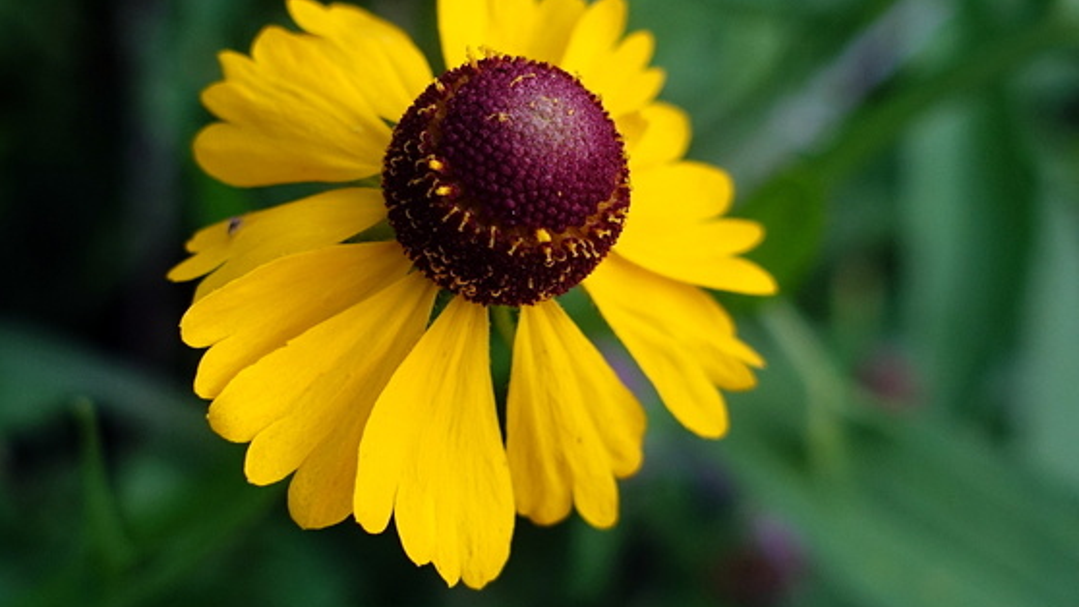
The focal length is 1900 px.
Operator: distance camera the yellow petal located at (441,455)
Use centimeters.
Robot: The yellow petal located at (441,455) sits about 9.6 centimeters away.
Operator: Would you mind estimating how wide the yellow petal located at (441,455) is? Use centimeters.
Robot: 0.7 centimeters wide.
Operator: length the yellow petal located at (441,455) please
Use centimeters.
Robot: I'd say 1.4 centimeters.
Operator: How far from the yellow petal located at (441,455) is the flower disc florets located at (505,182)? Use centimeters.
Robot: 1.4 centimeters or so.
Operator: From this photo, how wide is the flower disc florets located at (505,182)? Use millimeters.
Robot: About 13 millimeters.
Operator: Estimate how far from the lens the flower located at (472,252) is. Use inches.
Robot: Depth: 3.8 inches.
